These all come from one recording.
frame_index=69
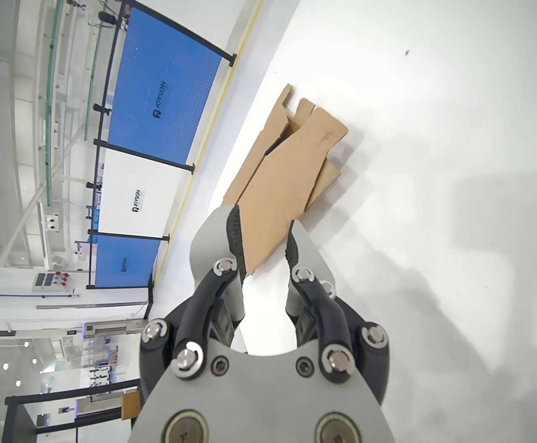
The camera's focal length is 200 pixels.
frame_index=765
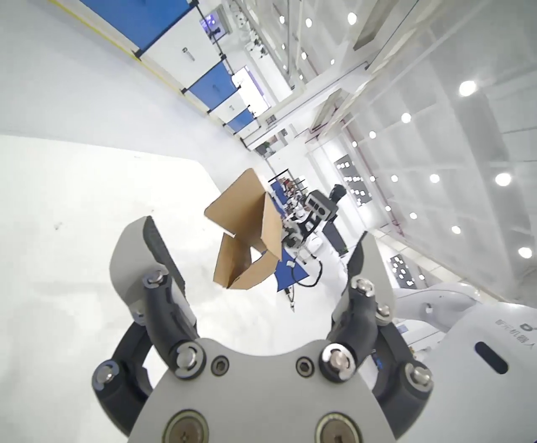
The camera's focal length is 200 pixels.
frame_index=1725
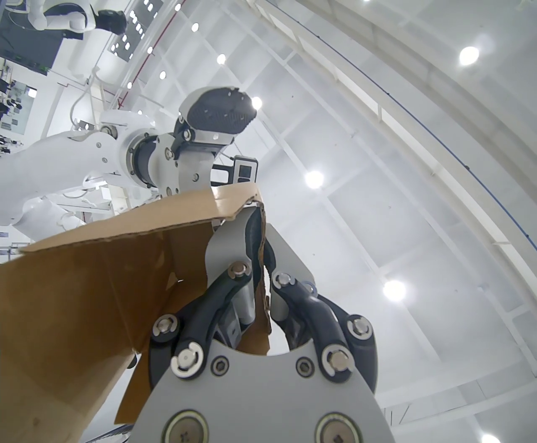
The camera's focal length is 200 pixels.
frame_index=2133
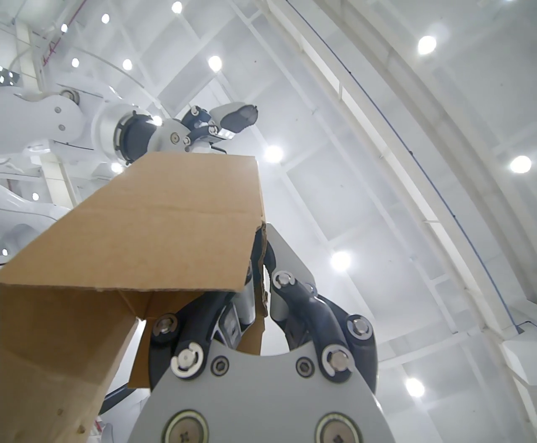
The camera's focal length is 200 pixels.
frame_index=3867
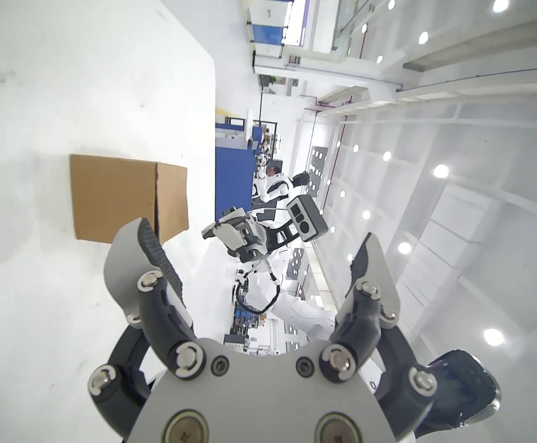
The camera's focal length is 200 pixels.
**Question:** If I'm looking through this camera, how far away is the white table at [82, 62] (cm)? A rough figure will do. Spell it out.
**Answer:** Seventeen centimetres

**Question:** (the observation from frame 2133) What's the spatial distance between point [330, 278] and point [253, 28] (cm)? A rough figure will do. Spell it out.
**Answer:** Nine hundred seventy-eight centimetres

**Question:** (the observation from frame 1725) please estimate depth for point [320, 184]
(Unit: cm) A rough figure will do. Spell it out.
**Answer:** Seven hundred seventy centimetres

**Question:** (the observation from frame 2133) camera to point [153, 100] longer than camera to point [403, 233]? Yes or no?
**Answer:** Yes

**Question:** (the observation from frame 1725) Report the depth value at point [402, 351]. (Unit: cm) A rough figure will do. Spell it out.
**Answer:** Six hundred forty-four centimetres

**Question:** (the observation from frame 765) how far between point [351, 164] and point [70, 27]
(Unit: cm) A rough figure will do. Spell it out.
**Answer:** Nine hundred forty centimetres

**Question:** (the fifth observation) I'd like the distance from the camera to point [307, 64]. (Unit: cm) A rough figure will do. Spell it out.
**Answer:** Six hundred forty-eight centimetres

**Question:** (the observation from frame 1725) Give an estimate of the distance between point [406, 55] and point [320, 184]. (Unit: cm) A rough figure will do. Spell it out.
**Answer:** Four hundred twenty-eight centimetres

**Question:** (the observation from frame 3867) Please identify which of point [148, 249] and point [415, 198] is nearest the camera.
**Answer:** Point [148, 249]

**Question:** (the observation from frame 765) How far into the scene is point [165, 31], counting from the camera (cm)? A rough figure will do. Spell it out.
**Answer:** Two hundred sixty-one centimetres

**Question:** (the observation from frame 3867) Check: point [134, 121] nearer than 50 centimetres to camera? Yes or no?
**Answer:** Yes

